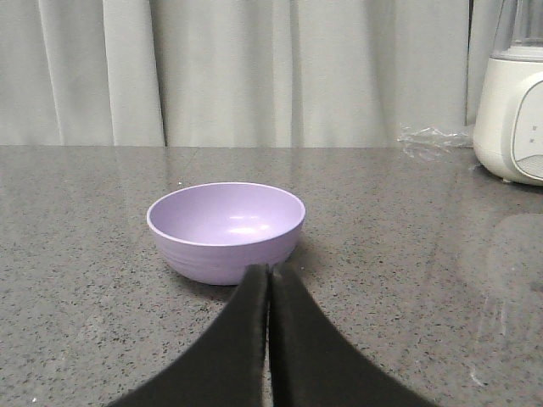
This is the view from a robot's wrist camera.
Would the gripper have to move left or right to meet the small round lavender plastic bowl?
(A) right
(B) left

B

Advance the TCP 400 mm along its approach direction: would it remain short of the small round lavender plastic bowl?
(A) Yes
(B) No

B

